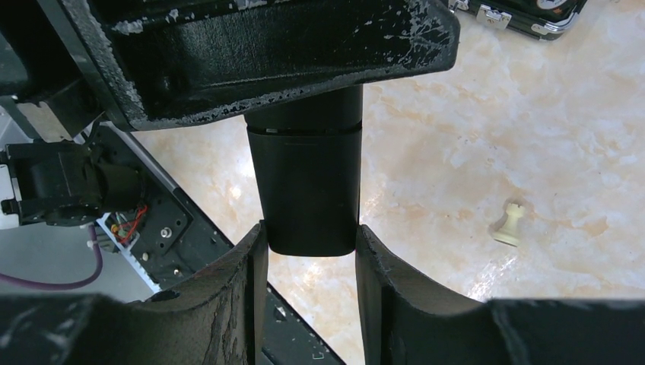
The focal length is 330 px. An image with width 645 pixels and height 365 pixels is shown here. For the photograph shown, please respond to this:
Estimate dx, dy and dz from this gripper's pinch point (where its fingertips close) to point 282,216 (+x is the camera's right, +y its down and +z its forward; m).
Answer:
(-0.012, -0.008, -0.014)

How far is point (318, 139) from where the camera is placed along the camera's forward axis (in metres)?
0.116

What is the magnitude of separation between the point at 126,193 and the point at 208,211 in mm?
101

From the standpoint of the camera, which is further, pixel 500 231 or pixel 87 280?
pixel 87 280

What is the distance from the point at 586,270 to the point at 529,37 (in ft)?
0.737

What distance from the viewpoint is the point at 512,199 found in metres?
0.317

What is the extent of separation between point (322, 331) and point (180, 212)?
0.747 ft

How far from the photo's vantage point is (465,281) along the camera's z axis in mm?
330

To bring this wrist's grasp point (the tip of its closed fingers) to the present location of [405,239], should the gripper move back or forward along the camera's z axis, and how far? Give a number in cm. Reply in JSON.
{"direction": "forward", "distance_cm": 19.8}

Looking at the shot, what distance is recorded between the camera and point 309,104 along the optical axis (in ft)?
0.357

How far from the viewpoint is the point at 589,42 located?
0.297 meters

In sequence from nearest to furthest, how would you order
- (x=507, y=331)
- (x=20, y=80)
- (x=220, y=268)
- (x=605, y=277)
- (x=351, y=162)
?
(x=507, y=331) < (x=20, y=80) < (x=220, y=268) < (x=351, y=162) < (x=605, y=277)

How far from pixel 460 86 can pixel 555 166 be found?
0.117 metres

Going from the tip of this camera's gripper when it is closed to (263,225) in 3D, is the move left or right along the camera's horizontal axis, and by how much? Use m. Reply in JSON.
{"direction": "left", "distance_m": 0.021}

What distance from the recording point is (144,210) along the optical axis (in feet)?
1.395

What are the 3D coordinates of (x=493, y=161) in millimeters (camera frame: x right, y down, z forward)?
(168, -23, 322)

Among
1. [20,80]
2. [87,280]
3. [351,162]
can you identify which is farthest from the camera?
[87,280]

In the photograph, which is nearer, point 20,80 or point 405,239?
point 20,80

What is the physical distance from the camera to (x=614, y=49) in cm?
29.3

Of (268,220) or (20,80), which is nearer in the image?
(20,80)

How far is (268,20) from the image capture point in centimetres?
7.5

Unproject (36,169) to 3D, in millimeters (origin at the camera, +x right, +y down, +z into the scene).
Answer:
(-270, -14, 306)

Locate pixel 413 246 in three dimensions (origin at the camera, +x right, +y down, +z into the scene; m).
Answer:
(0.095, 0.065, 0.345)

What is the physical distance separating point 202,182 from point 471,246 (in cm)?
32.2

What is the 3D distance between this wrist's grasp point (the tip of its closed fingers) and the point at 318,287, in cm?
24.6

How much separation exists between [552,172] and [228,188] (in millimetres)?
349

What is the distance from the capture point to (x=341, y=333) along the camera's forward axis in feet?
1.206
